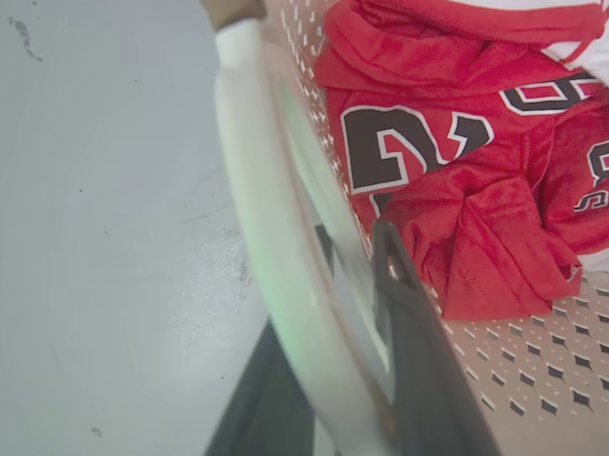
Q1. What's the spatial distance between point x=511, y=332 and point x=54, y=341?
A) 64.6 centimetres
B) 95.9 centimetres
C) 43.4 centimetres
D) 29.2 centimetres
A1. C

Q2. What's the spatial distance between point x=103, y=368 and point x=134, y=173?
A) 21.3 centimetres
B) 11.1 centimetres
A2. A

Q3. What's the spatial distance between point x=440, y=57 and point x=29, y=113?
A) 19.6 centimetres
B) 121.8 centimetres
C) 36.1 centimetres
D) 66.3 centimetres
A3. C

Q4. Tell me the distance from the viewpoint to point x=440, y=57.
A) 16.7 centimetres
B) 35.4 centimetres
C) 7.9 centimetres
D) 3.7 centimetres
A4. A

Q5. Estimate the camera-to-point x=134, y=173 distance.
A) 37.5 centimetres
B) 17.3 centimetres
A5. A

